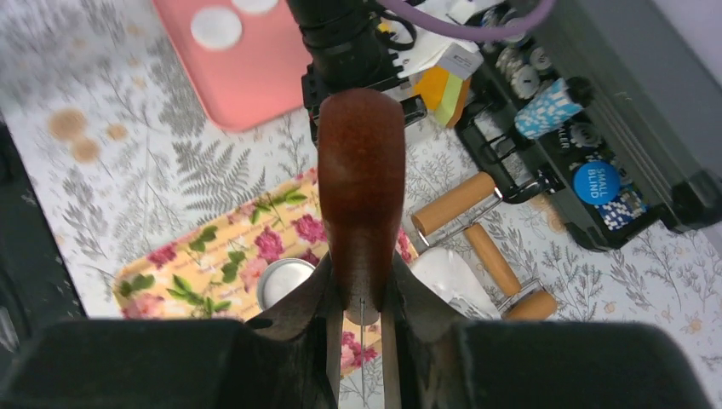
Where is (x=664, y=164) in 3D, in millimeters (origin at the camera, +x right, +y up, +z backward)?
(273, 41, -331)

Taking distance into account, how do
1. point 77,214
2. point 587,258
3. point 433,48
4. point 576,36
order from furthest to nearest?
point 587,258, point 77,214, point 576,36, point 433,48

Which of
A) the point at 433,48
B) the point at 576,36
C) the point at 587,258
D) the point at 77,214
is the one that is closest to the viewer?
the point at 433,48

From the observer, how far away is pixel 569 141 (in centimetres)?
44.4

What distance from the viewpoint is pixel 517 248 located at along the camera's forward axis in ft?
1.484

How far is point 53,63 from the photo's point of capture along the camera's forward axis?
43.5 cm

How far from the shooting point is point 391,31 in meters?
0.335

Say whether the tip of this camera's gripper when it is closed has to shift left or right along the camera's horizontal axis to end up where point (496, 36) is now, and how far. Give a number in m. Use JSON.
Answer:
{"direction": "right", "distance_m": 0.120}

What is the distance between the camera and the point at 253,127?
0.446m

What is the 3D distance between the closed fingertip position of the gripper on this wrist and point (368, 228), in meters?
0.085

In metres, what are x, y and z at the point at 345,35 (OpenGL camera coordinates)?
(-0.015, 0.132, -0.279)

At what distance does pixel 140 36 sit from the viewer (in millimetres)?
457

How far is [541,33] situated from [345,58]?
222 millimetres

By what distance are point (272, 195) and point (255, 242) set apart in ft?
0.182

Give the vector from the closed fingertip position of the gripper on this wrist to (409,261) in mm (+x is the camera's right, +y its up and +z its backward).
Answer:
(54, -42, -279)

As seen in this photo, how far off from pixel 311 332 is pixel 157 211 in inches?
16.05

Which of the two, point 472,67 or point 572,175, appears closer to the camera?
point 472,67

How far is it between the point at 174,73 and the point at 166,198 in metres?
0.160

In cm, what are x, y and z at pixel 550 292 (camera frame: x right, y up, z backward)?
(22.6, -10.2, -44.4)

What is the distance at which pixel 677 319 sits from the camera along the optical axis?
457 millimetres

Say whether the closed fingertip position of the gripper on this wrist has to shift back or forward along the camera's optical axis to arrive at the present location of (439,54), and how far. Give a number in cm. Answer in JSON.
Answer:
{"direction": "forward", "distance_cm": 17.2}

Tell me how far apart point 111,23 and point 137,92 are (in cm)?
10.4

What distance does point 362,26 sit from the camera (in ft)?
0.927

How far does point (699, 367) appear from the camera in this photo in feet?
1.462

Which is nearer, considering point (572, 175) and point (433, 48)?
point (433, 48)

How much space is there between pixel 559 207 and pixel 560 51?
0.599ft

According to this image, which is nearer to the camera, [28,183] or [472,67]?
[472,67]
